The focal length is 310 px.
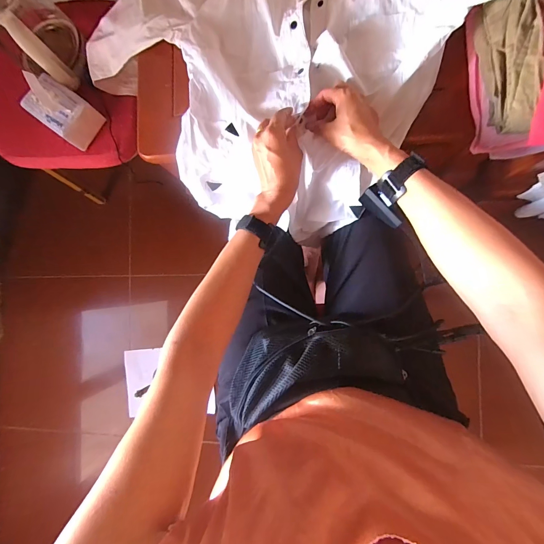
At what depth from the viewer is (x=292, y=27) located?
473mm

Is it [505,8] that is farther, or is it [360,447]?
[505,8]

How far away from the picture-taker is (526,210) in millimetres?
647

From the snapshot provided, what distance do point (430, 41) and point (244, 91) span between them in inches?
10.62

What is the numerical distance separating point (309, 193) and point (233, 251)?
0.229 meters

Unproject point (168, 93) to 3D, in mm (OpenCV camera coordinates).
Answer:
(-180, -312, 547)

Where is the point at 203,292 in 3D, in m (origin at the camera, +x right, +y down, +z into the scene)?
(-0.084, 0.025, 0.382)

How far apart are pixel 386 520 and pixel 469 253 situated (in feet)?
0.869

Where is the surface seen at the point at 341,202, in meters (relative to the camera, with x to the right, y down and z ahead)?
(0.122, -0.122, 0.552)

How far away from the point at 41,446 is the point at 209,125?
1511mm

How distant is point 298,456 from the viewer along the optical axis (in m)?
0.260

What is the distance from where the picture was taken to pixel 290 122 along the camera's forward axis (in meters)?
0.460

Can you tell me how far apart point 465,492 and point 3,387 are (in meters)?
1.544

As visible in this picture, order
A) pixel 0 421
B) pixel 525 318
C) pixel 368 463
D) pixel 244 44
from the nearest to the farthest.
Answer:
pixel 368 463 < pixel 525 318 < pixel 244 44 < pixel 0 421

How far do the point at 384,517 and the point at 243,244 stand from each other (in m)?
0.307

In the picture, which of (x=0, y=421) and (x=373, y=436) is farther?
(x=0, y=421)

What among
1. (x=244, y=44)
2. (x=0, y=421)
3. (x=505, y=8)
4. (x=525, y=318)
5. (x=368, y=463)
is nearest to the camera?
(x=368, y=463)

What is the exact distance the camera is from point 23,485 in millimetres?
1224

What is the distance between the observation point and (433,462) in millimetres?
240

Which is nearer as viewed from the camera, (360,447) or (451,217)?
(360,447)

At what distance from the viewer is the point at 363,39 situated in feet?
1.594

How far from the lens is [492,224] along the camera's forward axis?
323 mm

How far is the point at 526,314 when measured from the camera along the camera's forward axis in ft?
0.927
